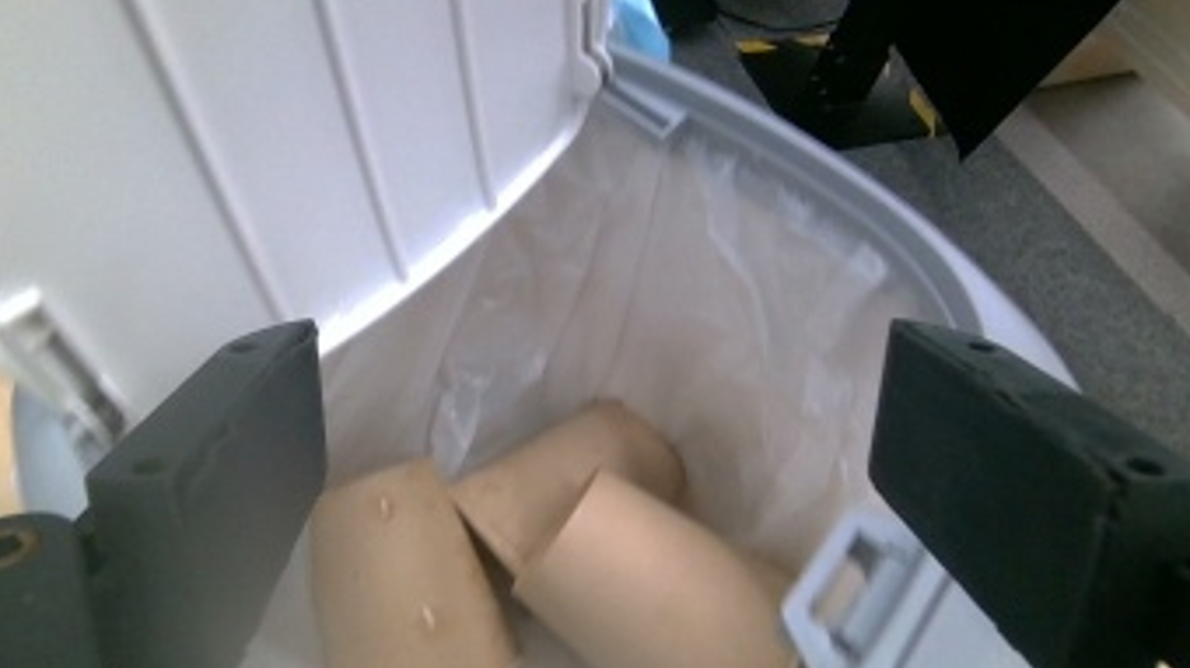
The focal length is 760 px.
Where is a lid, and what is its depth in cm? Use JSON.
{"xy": [173, 117], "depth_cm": 12.8}
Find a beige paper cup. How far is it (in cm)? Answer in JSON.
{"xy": [414, 634], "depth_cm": 25.1}
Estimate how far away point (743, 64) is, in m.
1.622
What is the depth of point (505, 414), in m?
0.333
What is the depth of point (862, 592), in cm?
13.7
